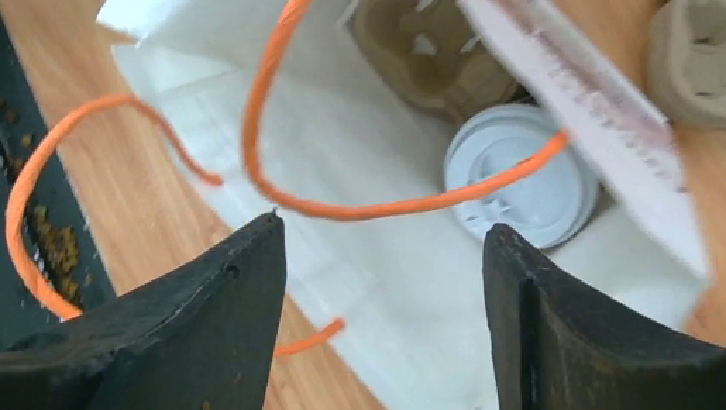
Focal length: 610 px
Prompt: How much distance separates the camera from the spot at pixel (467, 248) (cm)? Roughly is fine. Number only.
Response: 36

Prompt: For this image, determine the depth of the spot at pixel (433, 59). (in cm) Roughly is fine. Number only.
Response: 44

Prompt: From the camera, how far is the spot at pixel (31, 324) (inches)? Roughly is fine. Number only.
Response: 17

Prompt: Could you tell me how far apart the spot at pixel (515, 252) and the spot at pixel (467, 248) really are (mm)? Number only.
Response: 252

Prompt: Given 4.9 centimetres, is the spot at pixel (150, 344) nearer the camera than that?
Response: No.

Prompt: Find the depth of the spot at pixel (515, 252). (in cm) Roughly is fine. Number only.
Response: 11

